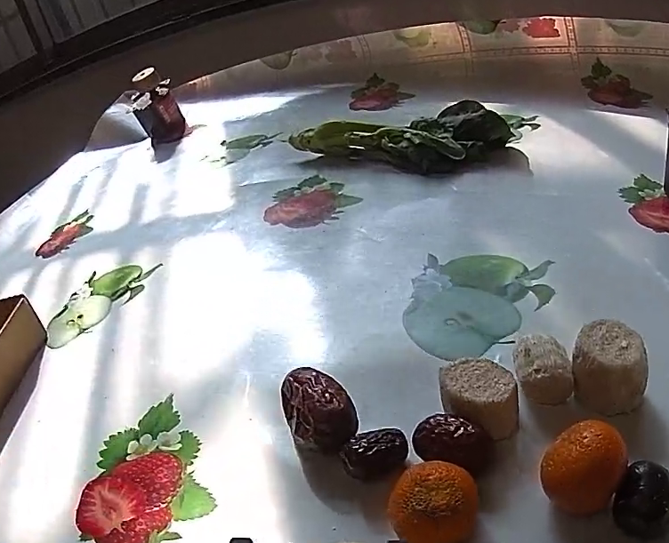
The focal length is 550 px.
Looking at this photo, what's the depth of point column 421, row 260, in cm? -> 32.3 cm
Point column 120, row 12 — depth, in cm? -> 155.9 cm
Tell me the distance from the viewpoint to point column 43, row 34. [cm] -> 151.2 cm
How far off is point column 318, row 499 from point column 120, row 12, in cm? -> 180.0 cm
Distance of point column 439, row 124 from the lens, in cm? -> 43.4 cm
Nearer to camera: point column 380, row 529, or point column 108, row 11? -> Point column 380, row 529
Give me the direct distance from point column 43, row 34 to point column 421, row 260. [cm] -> 175.2 cm
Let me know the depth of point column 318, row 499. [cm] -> 20.1 cm
